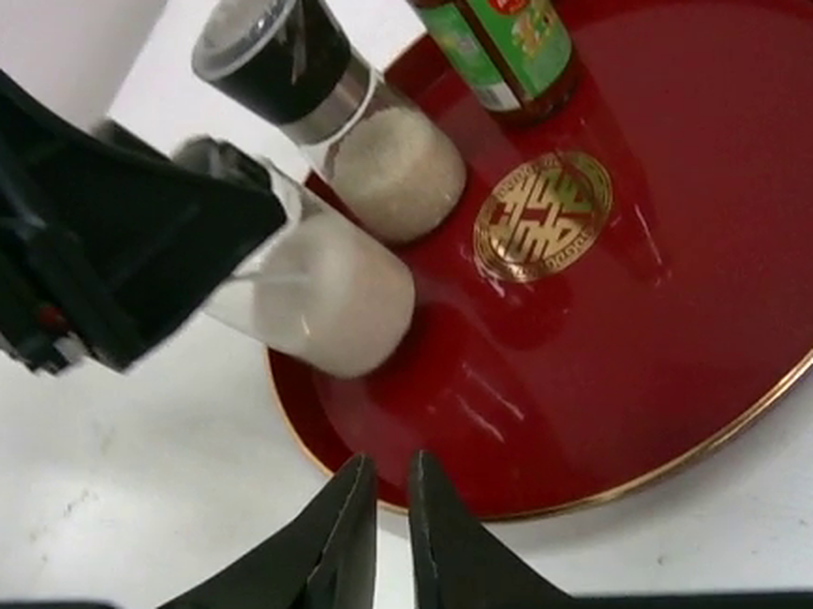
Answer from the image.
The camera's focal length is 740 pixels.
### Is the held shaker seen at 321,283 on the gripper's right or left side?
left

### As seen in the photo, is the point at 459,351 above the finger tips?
yes

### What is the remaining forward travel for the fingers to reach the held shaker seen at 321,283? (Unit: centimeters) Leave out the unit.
14.4

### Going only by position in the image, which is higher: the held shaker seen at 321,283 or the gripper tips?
the held shaker seen at 321,283

